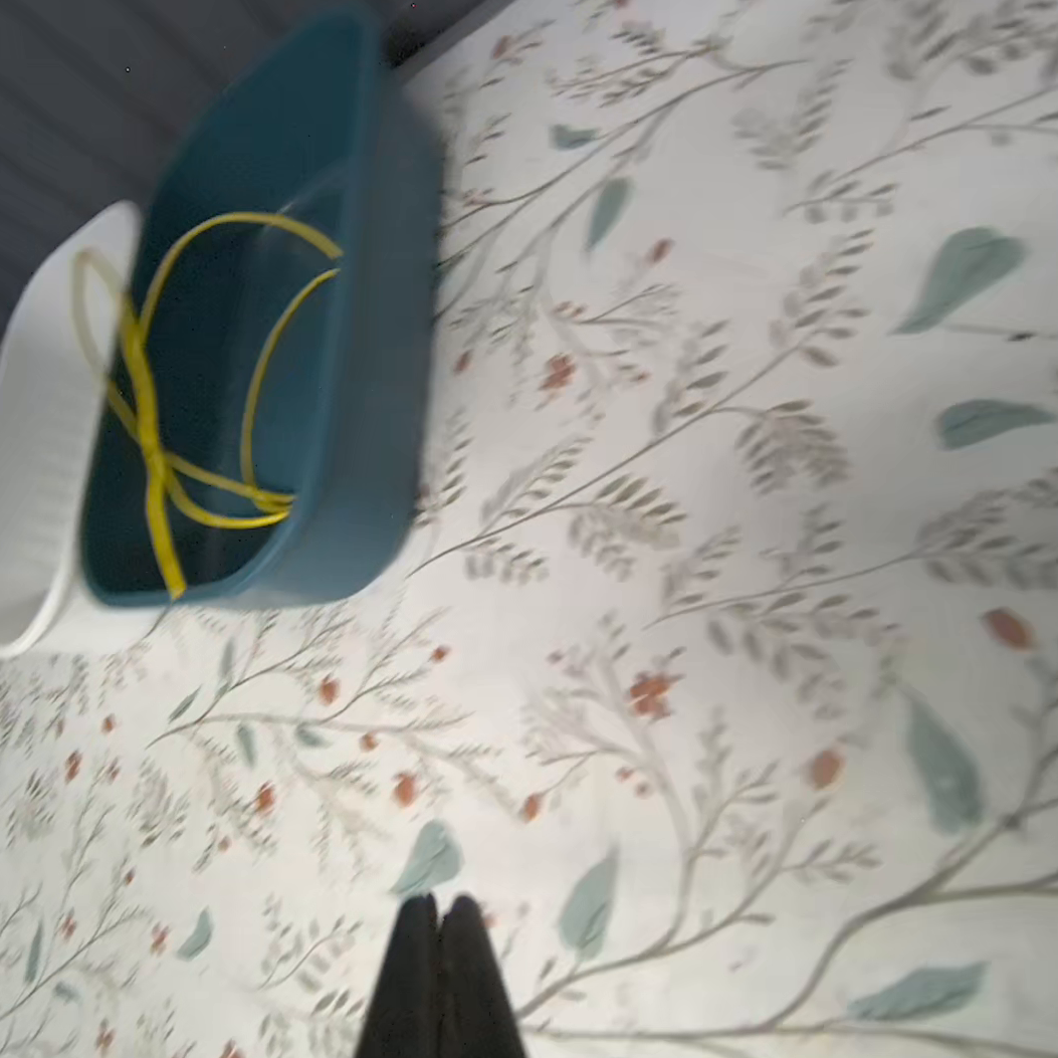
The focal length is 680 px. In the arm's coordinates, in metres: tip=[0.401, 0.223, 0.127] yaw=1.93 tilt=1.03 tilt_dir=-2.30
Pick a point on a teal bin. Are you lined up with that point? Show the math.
Teal bin: at (312, 145)
Where the gripper would land, going straight down: (697, 894)
Error right in the picture ≈ -0.134 m
Error up in the picture ≈ 0.324 m
Picture right, in the arm's axes = (cos(yaw), sin(yaw)) = (cos(1.93), sin(1.93)) = (-0.352, 0.936)
Picture up, in the arm's axes = (-sin(yaw), cos(yaw)) = (-0.936, -0.352)
Move = error right × picture right + error up × picture up = -0.134 × (-0.352, 0.936) + 0.324 × (-0.936, -0.352) = (-0.256, -0.239) m
Goal = tip + move = (0.401, 0.223) + (-0.256, -0.239) = (0.145, -0.016) m
Length of the move = √((-0.256)² + (-0.239)²) = 0.350 m
Lined up (within 0.02 m)? 0.350 ≥ 0.02, so no
